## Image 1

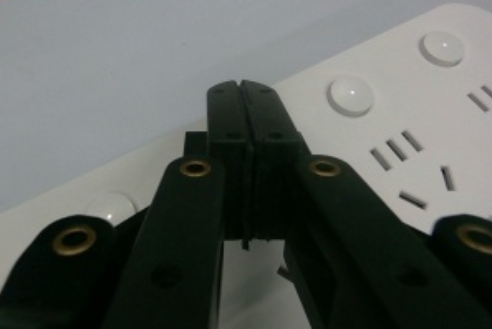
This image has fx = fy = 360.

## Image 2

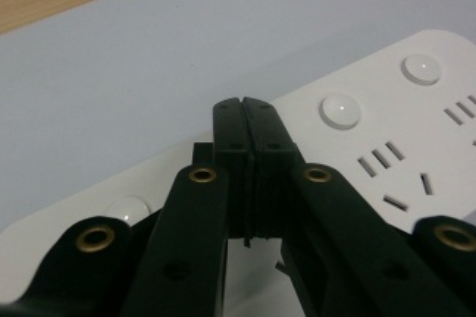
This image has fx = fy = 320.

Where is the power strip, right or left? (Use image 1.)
right
